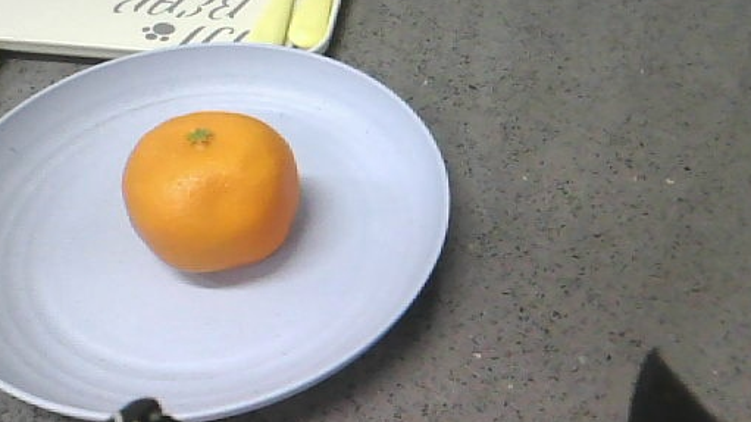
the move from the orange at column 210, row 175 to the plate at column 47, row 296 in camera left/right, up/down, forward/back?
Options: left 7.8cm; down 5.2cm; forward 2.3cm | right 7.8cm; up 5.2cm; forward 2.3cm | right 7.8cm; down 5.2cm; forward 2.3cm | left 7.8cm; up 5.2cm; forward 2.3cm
left 7.8cm; down 5.2cm; forward 2.3cm
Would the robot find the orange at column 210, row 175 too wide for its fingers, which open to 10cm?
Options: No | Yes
No
